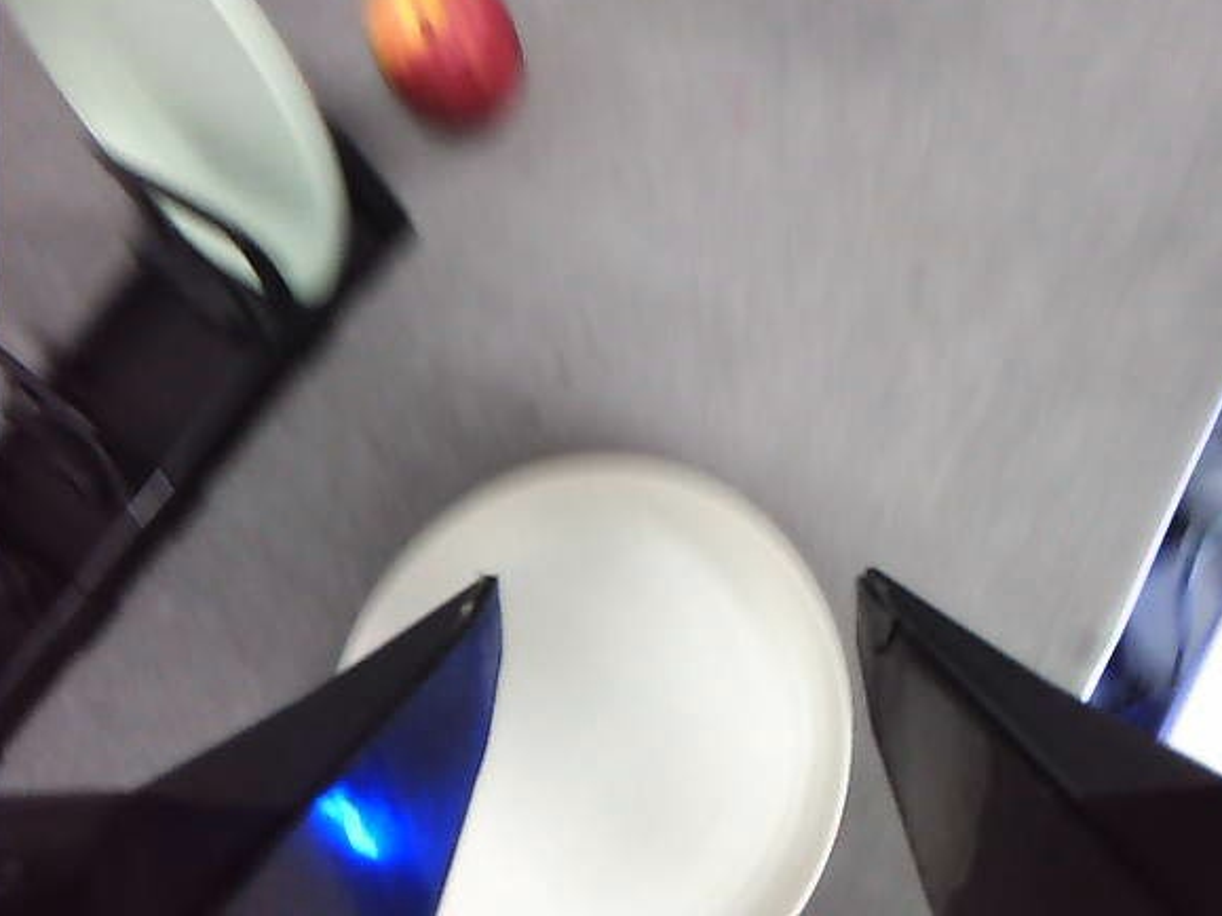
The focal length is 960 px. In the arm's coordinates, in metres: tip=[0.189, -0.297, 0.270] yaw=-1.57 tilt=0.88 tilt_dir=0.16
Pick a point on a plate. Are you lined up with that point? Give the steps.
Plate: pixel (661, 777)
Spot straight below the gripper: (815, 815)
Error right in the image ≈ -0.058 m
Error up in the image ≈ 0.015 m
Image right, in the arm's axes = (cos(yaw), sin(yaw)) = (cos(-1.57), sin(-1.57)) = (0.001, -1.000)
Image up, in the arm's axes = (-sin(yaw), cos(yaw)) = (1.000, 0.001)
Move = error right × image right + error up × image up = -0.058 × (0.001, -1.000) + 0.015 × (1.000, 0.001) = (0.015, 0.058) m
Target = tip + move = (0.189, -0.297) + (0.015, 0.058) = (0.204, -0.239) m
Distance to move = √(0.015² + 0.058²) = 0.060 m
Lined up (within 0.02 m)? 0.060 ≥ 0.02, so no
